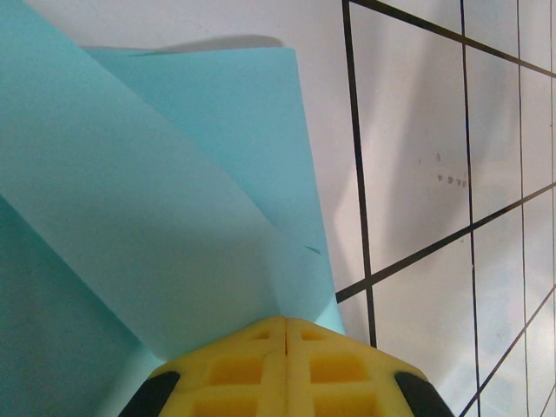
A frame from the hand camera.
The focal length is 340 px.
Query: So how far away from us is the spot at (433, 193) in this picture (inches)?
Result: Somewhere near 6.2 inches.
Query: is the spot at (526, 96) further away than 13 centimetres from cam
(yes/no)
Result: Yes.
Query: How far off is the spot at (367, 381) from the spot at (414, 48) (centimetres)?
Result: About 13.7 centimetres.
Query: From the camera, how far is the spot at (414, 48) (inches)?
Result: 5.7 inches, roughly.
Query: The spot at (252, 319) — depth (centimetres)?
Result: The depth is 8.4 centimetres.
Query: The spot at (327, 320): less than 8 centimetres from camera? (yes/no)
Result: No.
